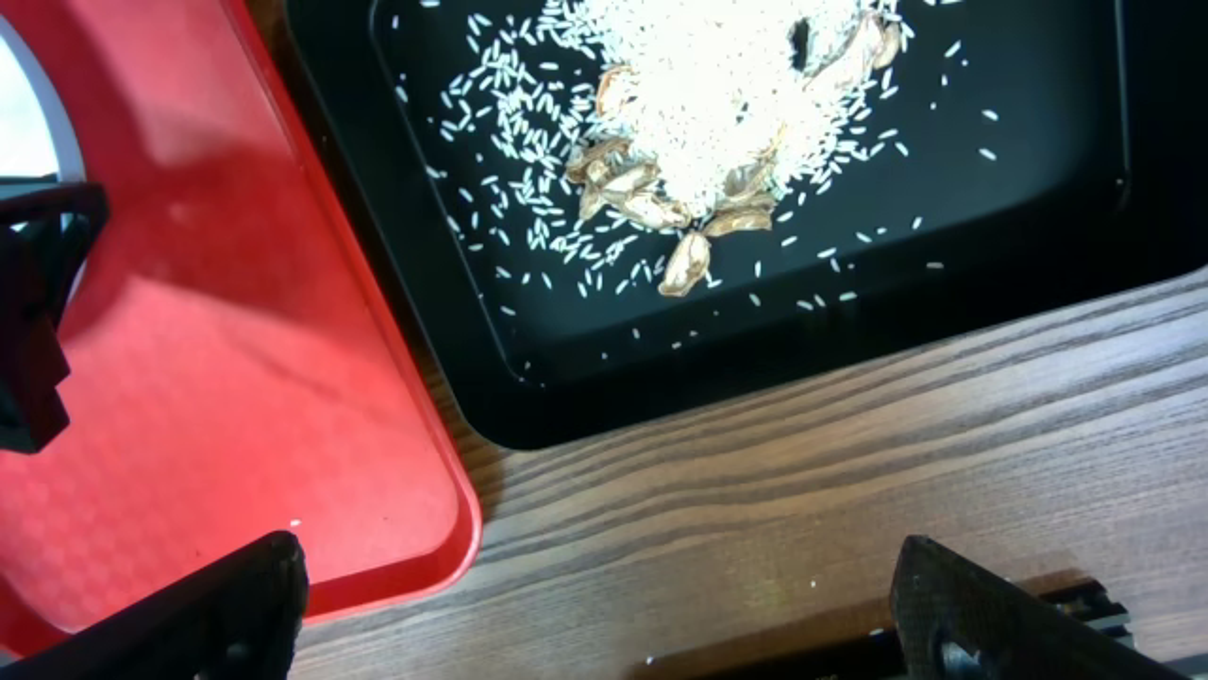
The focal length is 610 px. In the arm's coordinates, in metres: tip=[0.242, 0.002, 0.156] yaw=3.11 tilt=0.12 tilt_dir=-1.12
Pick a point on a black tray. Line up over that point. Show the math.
Black tray: pixel (1063, 225)
Going straight down, the gripper lands at: (622, 296)
Gap right in the picture ≈ 0.164 m
Gap up in the picture ≈ 0.032 m
Picture right, in the arm's axes = (cos(yaw), sin(yaw)) = (cos(3.11), sin(3.11)) = (-1.000, 0.032)
Picture up, in the arm's axes = (-sin(yaw), cos(yaw)) = (-0.032, -1.000)
Move = gap right × picture right + gap up × picture up = 0.164 × (-1.000, 0.032) + 0.032 × (-0.032, -1.000) = (-0.165, -0.027) m
Goal = tip + move = (0.242, 0.002) + (-0.165, -0.027) = (0.077, -0.025) m
Length of the move = √((-0.165)² + (-0.027)²) = 0.167 m
Lined up before the move (within 0.02 m)? 0.167 ≥ 0.02, so no
